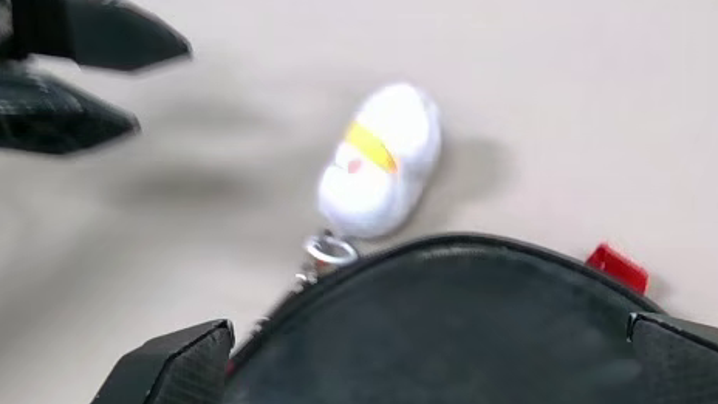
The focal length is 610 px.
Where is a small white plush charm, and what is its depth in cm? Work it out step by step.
Pixel: (378, 172)
Edge pixels: (343, 235), (422, 94)
Size in pixels = √((422 - 343)² + (235 - 94)²) = 162 px
Physical size ≈ 8.1 cm
Distance = focal length × physical size / size in pixels = 610 × 8.1 / 162 = 30.5 cm
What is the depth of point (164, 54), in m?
0.295
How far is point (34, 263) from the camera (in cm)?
33.6
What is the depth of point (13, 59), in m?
0.266
